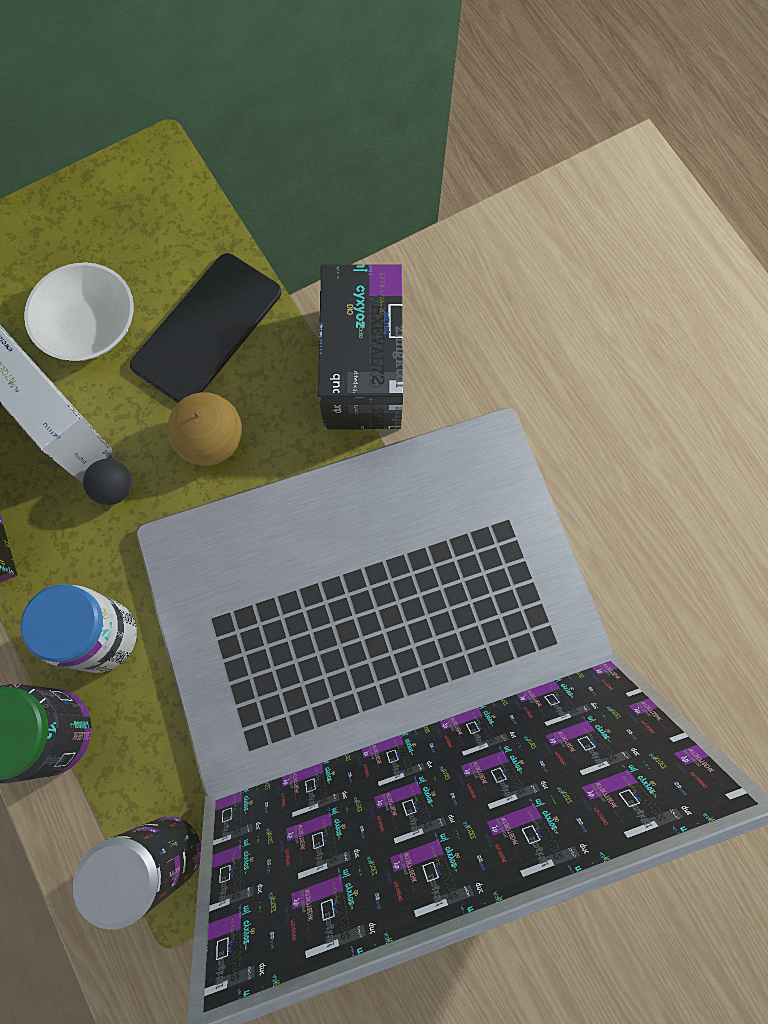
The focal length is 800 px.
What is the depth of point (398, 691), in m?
0.648
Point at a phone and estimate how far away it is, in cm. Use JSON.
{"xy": [206, 328], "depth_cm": 73.6}
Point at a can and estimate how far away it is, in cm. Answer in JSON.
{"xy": [135, 871], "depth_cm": 50.1}
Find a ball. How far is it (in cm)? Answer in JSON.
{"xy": [107, 482], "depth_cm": 66.7}
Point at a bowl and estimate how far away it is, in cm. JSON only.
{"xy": [79, 311], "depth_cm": 74.5}
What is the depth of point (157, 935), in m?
0.614
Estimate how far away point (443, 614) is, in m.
0.664
